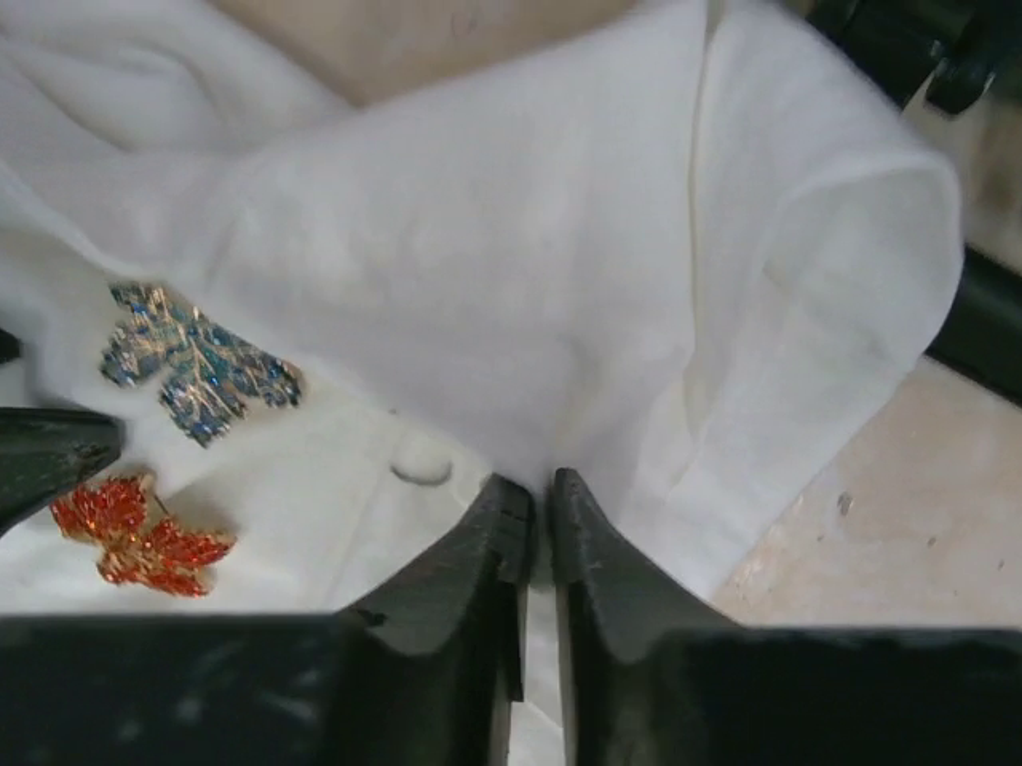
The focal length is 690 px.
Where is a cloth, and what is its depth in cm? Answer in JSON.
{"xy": [596, 256], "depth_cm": 15.0}
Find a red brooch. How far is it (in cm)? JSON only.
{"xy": [110, 514], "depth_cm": 18.3}
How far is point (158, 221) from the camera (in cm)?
14.0
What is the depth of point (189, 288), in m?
0.141
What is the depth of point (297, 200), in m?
0.142
